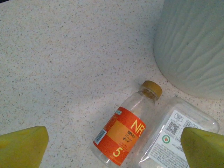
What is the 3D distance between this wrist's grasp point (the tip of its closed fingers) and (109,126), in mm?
134

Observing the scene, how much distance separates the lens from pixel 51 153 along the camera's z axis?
26.4cm

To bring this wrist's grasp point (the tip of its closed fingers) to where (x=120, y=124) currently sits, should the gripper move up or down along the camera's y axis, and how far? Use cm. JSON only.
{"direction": "down", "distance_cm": 3.0}

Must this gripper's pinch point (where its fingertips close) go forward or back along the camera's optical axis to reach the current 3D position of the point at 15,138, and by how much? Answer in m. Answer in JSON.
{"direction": "back", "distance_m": 0.021}

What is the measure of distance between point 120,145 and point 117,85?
0.126 m

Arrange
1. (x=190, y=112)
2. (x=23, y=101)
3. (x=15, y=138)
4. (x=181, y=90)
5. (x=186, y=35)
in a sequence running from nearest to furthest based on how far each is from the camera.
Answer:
(x=15, y=138), (x=186, y=35), (x=190, y=112), (x=181, y=90), (x=23, y=101)

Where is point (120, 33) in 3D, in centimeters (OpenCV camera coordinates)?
(2.1, -12.3, 33.3)

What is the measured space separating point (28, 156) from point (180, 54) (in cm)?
21.8

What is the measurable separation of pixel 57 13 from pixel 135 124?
0.352 metres

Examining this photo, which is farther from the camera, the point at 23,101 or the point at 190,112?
the point at 23,101

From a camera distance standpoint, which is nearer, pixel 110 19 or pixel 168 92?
pixel 168 92

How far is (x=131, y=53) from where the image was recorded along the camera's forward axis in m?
0.315

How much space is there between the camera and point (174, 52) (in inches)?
8.67

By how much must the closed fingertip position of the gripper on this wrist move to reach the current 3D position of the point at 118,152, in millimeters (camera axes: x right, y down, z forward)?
(8, 68, 108)

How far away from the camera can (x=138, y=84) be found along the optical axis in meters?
0.292

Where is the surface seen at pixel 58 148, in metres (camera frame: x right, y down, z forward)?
(-0.104, 0.127, 0.266)

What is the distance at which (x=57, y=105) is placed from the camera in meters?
0.292

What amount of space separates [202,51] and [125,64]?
0.537 ft

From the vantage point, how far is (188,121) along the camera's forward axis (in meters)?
0.217

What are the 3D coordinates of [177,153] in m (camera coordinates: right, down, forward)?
(0.099, 0.106, 0.205)

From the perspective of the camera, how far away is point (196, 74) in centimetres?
20.1

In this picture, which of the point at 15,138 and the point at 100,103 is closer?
the point at 15,138

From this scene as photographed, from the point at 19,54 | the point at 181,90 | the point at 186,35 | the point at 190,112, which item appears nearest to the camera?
the point at 186,35

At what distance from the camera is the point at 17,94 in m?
0.306

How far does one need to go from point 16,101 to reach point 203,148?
34.8 centimetres

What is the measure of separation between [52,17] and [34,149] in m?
0.376

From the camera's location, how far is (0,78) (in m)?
0.322
